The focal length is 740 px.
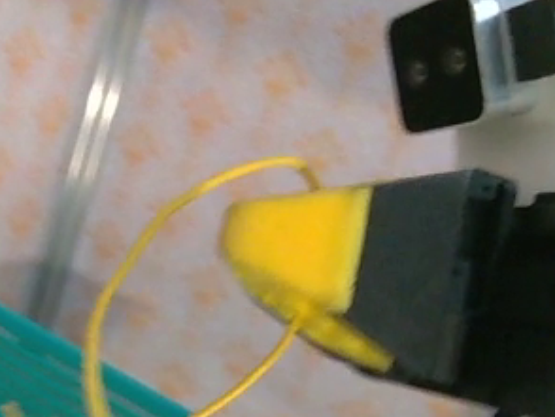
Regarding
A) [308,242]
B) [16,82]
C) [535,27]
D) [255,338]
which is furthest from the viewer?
[255,338]

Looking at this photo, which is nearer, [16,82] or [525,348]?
[525,348]

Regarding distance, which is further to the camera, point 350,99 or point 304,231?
point 350,99

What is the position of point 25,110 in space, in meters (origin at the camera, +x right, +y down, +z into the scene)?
(-0.272, -0.107, 0.784)

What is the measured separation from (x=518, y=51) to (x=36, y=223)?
72.6 cm

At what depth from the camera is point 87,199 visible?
89.7 cm

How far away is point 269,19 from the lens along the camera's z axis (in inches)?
32.34

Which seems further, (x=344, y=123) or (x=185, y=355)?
(x=185, y=355)

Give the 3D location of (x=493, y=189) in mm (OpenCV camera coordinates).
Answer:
(60, -5, 226)

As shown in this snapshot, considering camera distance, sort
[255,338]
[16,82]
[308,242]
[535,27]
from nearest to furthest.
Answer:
[308,242]
[535,27]
[16,82]
[255,338]

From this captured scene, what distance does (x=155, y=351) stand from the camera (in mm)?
877

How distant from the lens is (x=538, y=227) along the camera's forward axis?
0.226 meters

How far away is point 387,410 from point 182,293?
0.863 ft

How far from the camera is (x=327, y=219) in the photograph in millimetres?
200

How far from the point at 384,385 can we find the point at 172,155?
346 millimetres

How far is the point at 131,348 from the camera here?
889 mm

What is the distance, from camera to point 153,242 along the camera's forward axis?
875 millimetres

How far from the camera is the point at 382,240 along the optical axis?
0.202m

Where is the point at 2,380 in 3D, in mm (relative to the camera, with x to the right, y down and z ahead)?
(-267, 167, 683)

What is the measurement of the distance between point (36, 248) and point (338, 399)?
403mm

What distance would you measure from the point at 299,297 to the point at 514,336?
0.200 feet

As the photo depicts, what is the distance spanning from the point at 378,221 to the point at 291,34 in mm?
639

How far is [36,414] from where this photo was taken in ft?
2.189
